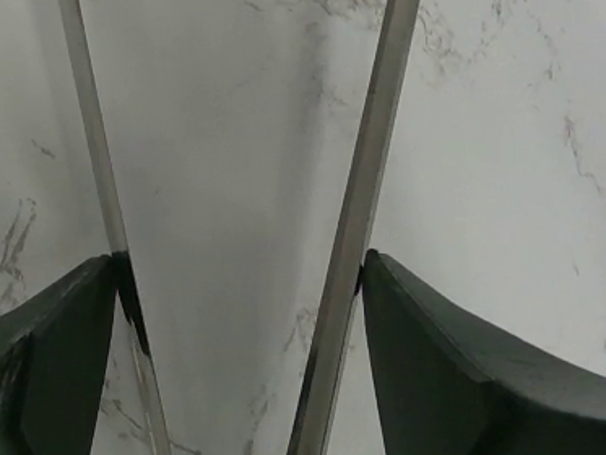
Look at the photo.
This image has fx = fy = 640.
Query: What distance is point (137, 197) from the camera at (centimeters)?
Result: Maybe 16.3 centimeters.
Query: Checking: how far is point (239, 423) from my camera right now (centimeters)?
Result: Around 17.4 centimeters.
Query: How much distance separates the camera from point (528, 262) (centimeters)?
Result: About 22.0 centimeters.
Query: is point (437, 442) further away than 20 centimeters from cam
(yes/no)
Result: No.
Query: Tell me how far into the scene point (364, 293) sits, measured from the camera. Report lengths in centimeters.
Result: Somewhere near 15.3 centimeters.
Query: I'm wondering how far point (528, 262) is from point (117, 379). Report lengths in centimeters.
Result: Straight line: 13.8 centimeters.
